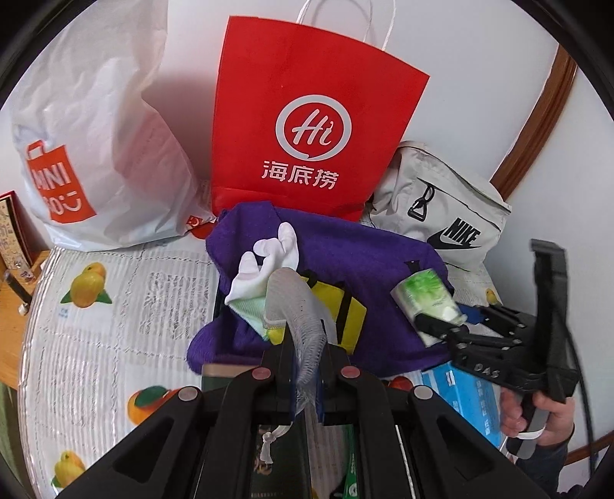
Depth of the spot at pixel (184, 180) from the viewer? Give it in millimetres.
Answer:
It's 251 millimetres away.
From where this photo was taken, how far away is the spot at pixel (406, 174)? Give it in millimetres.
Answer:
About 338 millimetres from the camera.
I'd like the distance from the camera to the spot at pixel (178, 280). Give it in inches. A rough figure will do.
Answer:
About 10 inches.
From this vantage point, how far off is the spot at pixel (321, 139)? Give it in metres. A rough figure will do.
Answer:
Roughly 0.24 metres from the viewpoint.
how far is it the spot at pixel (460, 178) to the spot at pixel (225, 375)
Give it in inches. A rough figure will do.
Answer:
Best guess: 17 inches.
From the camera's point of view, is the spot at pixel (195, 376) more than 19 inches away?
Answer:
no
